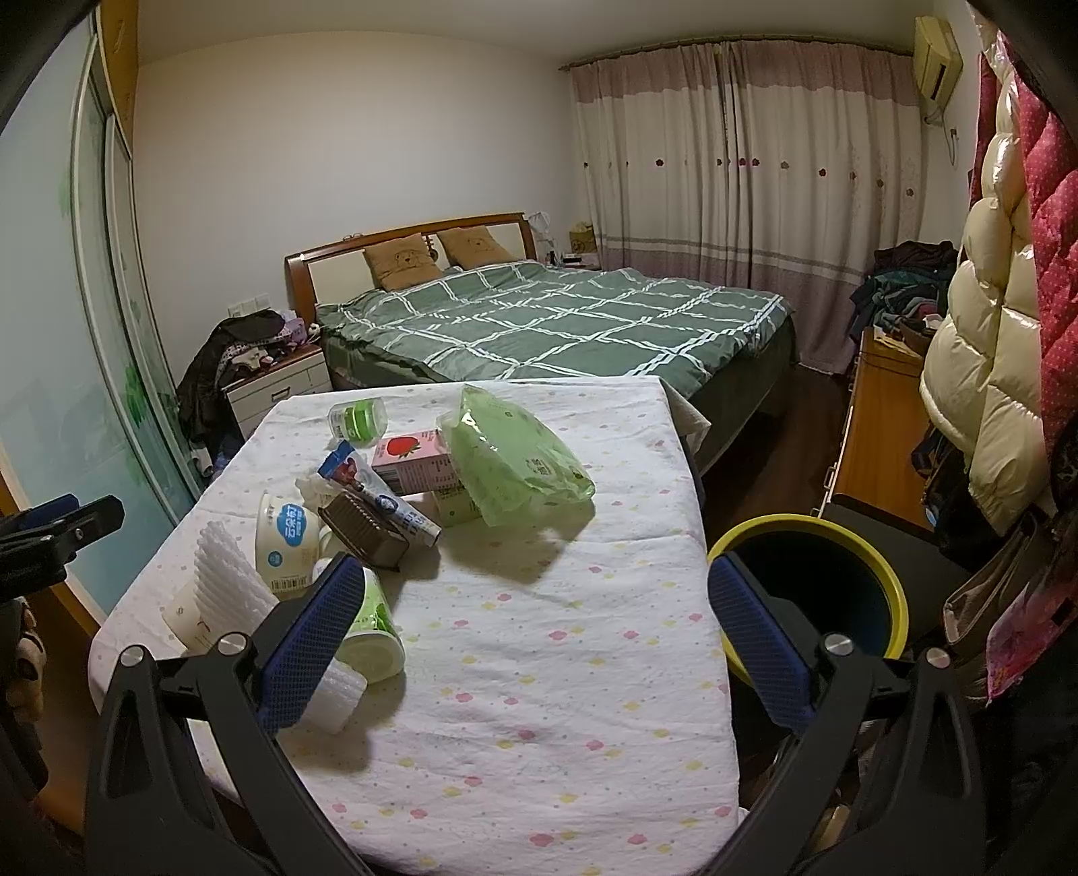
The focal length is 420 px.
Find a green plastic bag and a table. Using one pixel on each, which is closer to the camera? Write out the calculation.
Green plastic bag: at (519, 465), depth ≈ 33.5 cm
Table: at (540, 641), depth ≈ 27.0 cm
Compare the depths: 27.0 < 33.5
Closer to the camera: table
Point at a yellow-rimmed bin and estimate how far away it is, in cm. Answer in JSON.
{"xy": [819, 533], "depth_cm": 39.1}
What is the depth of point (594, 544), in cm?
34.9
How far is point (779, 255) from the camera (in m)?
2.41
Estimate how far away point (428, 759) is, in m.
0.19
